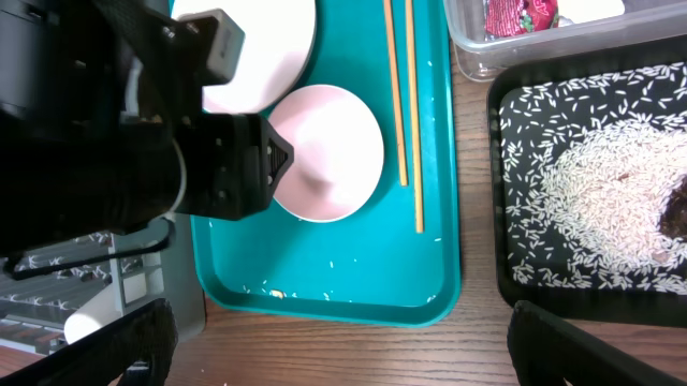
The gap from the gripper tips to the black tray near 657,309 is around 11.4 in.
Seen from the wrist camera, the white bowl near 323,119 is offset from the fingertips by 0.7 in to the left.
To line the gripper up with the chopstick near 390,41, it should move 1.7 in to the right and 2.5 in up.
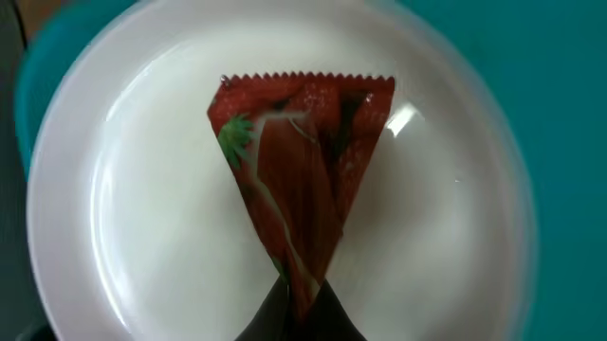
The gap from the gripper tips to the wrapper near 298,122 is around 2.1 in.
